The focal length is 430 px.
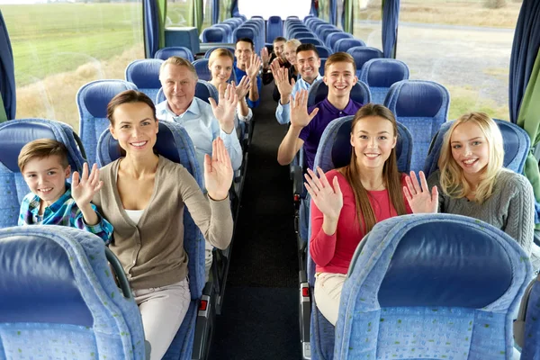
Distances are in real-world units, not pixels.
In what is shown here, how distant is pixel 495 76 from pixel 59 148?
12.6 feet

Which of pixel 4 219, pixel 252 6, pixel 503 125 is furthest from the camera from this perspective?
pixel 252 6

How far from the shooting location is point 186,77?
2928 millimetres

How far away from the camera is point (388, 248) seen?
1.11m

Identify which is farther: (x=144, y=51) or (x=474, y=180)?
(x=144, y=51)

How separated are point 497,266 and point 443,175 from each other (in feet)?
3.80

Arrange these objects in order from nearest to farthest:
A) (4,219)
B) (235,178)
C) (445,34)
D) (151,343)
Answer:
(151,343) → (4,219) → (235,178) → (445,34)

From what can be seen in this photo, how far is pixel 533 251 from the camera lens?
2506 millimetres

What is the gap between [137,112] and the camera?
1934 millimetres

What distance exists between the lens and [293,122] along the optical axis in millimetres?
2742

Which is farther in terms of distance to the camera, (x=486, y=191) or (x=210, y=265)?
(x=210, y=265)

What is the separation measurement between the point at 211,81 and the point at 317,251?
2.63 meters

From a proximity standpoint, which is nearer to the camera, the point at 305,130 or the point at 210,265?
the point at 210,265

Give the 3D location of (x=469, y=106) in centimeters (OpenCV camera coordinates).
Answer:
(206, -76, 447)

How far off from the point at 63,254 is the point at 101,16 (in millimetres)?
4960

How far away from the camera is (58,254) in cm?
104

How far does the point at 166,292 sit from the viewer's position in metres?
1.92

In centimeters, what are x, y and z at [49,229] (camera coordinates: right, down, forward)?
(-55, 12, 108)

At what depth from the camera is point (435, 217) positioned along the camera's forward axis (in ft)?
3.74

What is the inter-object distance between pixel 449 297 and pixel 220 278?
6.20ft

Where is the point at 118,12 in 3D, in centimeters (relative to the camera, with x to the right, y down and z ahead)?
(-211, -234, 603)

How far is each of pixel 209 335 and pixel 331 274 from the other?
722 mm

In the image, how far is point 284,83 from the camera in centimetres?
327
